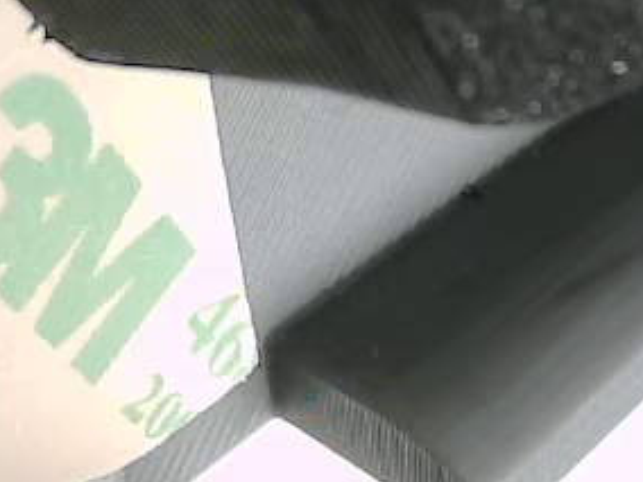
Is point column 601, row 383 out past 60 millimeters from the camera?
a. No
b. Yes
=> b
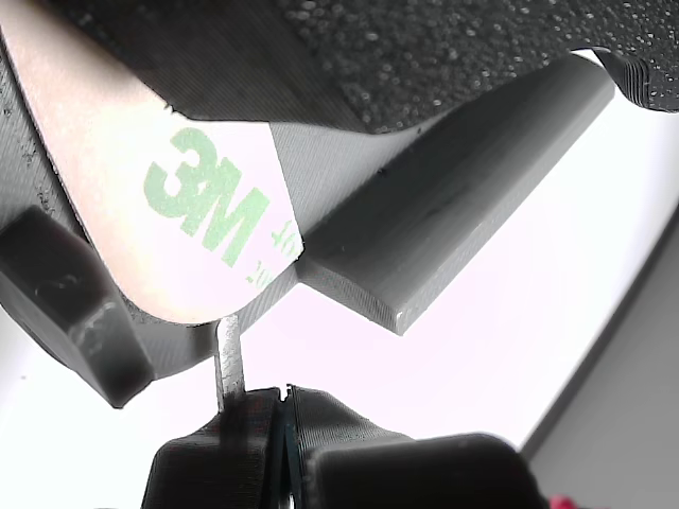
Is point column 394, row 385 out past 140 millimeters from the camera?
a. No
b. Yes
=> b
